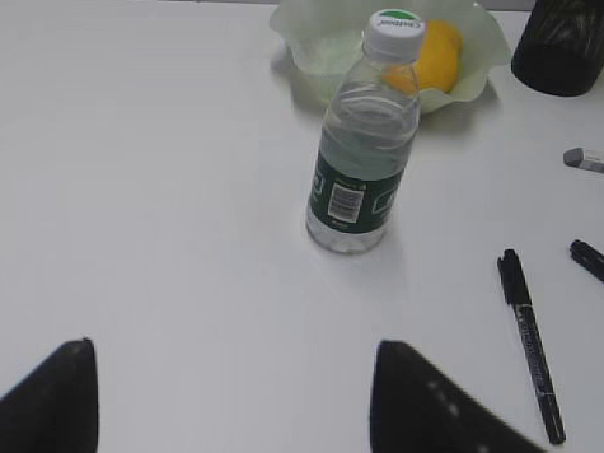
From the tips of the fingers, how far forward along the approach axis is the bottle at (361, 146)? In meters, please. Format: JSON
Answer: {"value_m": 0.276}
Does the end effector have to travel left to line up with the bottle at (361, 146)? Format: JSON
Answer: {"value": false}
